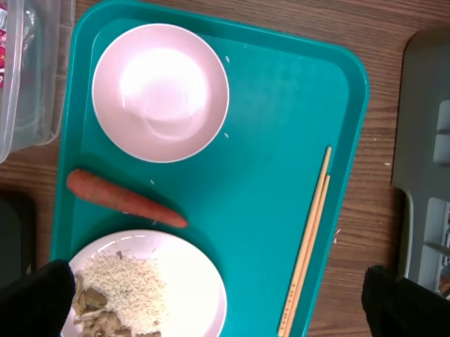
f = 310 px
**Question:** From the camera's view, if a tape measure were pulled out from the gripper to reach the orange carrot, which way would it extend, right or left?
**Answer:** Left.

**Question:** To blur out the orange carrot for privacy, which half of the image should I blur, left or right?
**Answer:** Left.

